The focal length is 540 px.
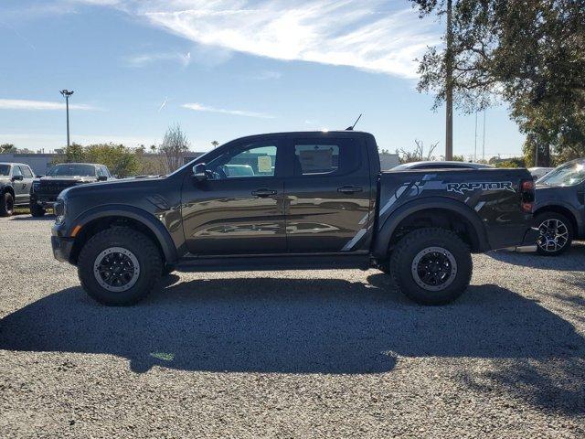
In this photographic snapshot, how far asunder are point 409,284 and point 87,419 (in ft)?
12.2

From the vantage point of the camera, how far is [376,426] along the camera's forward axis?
10.5 ft

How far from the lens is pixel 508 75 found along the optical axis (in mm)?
11688

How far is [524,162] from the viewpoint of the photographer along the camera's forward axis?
4922 centimetres

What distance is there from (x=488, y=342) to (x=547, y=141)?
3751 cm

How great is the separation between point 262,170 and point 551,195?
5567mm

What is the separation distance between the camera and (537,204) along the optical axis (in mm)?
9117

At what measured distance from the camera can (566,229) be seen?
30.1 ft

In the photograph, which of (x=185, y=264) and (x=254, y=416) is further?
(x=185, y=264)

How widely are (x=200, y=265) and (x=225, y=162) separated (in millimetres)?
1224

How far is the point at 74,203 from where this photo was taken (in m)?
6.09

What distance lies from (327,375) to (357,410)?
612 mm

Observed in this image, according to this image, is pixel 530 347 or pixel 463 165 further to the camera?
pixel 463 165

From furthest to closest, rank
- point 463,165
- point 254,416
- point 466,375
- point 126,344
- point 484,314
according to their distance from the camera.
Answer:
point 463,165 → point 484,314 → point 126,344 → point 466,375 → point 254,416

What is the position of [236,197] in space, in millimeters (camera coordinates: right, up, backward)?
(-631, 251, -6027)

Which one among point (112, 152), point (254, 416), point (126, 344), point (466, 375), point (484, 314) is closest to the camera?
point (254, 416)

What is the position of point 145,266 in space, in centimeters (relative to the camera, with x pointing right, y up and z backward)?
(-163, -52, -597)

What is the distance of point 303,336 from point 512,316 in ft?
7.42

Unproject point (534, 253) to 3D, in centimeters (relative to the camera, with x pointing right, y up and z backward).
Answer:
(432, -61, -959)

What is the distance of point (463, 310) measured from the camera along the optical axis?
586 centimetres

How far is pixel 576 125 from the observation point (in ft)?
105

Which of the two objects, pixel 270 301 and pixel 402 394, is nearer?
pixel 402 394

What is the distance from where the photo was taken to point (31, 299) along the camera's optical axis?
21.0 ft
